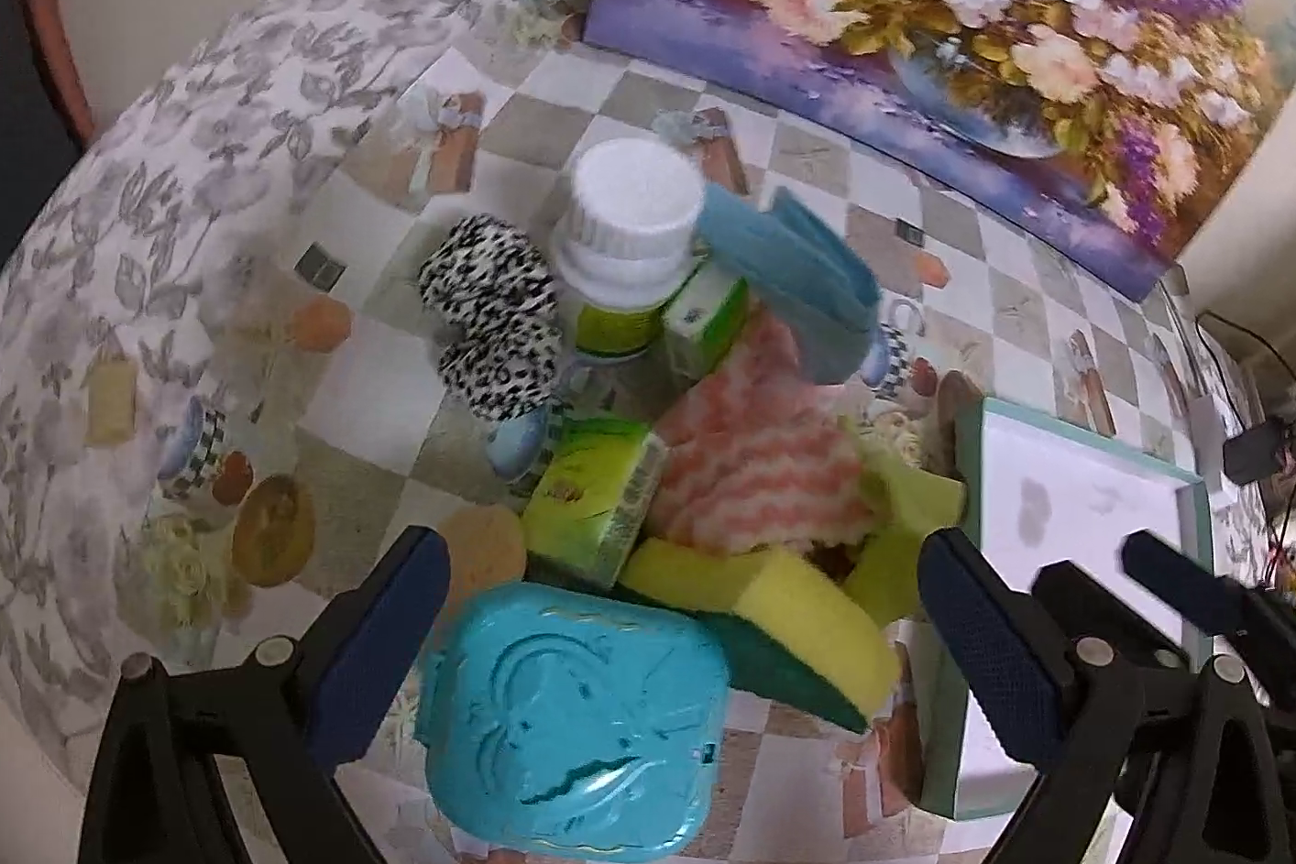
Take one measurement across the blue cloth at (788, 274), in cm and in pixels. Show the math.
Actual size ≈ 4.1 cm
Edges: (760, 298), (837, 235)
Apparent size = √((837 - 760)² + (298 - 235)²) = 99 px
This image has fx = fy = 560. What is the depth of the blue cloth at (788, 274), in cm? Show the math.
Depth = focal length · actual size / apparent size = 560 · 4.1 / 99 = 23.2 cm
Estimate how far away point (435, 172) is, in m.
0.302
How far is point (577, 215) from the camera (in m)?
0.196
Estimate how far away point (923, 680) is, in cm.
24.0
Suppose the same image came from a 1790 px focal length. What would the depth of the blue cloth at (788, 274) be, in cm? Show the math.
Depth = focal length · actual size / apparent size = 1790 · 4.1 / 99 = 74.1 cm
